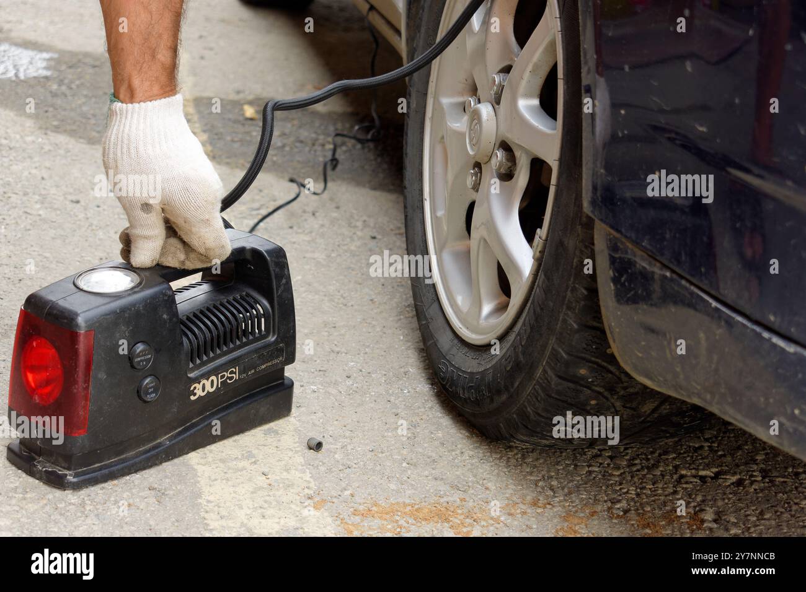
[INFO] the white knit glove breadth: 8.7 centimetres.
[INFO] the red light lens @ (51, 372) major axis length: 10.5 centimetres.
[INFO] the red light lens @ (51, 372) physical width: 7.2 centimetres.
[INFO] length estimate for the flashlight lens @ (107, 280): 5.6 centimetres.
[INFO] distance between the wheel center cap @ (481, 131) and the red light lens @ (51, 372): 44.8 centimetres.
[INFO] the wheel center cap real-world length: 5.5 centimetres.
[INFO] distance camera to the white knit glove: 117.1 centimetres.
